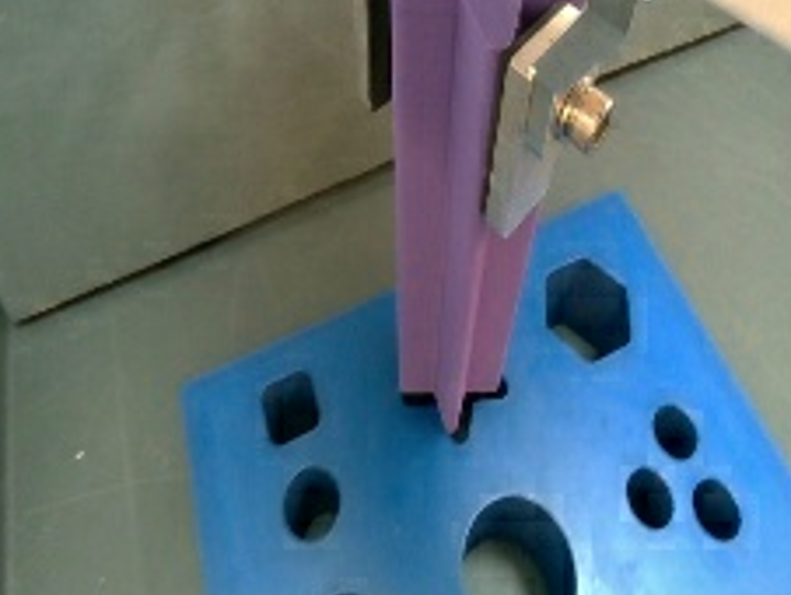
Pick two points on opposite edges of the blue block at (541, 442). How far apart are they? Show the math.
Actual size ≈ 24.2 cm
Edge pixels: (190, 442), (768, 442)
Apparent size = 768 - 190 = 578 px
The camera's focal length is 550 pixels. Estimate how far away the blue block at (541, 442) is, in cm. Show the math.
Depth = focal length × actual size / apparent size = 550 × 24.2 / 578 = 23.0 cm
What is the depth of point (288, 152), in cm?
33.6
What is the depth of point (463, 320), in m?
0.172
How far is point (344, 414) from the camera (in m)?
0.234
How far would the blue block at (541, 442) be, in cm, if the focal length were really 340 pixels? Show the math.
Depth = focal length × actual size / apparent size = 340 × 24.2 / 578 = 14.2 cm
